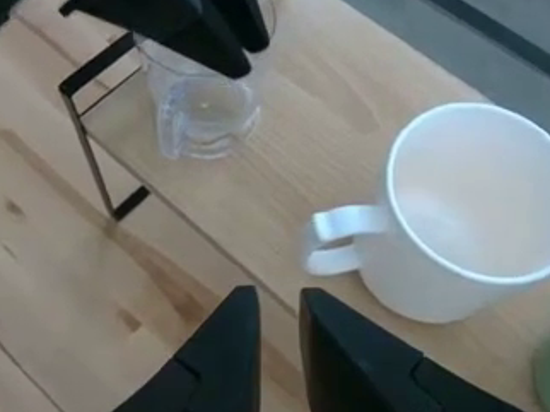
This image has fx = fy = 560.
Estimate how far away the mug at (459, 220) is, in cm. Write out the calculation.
Real span ≈ 10.9 cm
Opposite edges: (378, 299), (548, 135)
Span in the image = √((548 − 378)² + (299 − 135)²) = 236 px
Distance = focal length × real span ÷ span in the image = 560 × 10.9 ÷ 236 = 25.9 cm
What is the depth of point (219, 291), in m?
0.459
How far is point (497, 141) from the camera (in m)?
0.253
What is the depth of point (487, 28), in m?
1.666
